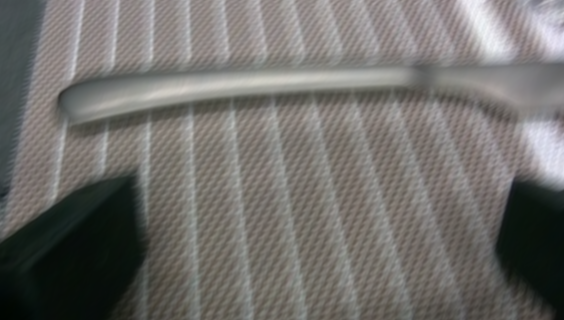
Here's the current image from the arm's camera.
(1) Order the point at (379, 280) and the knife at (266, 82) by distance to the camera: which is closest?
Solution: the point at (379, 280)
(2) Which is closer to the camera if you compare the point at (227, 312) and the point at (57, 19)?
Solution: It's the point at (227, 312).
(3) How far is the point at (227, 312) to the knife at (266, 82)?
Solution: Estimated: 6.7 cm.
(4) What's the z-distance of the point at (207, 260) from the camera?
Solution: Its depth is about 9.3 cm.
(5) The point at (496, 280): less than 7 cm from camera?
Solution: nope
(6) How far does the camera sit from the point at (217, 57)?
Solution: Its depth is about 12.4 cm.
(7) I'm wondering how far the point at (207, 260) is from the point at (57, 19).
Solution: roughly 10.6 cm
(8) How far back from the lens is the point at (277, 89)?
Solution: Around 11.3 cm.
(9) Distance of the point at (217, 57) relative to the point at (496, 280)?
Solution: 10.7 cm or so.
